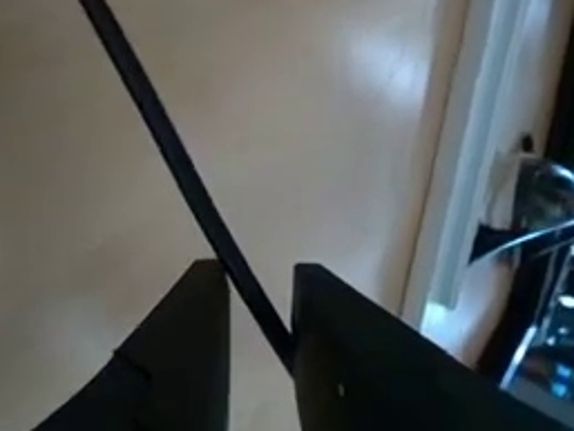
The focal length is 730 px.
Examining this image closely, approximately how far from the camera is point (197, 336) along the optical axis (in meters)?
0.077

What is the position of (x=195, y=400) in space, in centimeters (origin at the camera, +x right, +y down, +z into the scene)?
(-0.8, 1.6, 6.5)

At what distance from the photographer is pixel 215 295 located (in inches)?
3.45

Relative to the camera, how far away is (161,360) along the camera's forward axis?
2.79 inches

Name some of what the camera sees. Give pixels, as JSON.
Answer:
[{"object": "thin straight black strip", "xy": [110, 39]}]

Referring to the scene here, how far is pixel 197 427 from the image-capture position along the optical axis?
6.2 cm

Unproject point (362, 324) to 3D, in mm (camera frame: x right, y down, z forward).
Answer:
(8, 12, 82)

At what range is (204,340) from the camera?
0.077 meters

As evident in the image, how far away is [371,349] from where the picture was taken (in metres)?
0.076

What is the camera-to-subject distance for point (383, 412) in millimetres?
68

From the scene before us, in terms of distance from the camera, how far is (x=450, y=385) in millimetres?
70

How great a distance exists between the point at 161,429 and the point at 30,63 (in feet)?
0.285
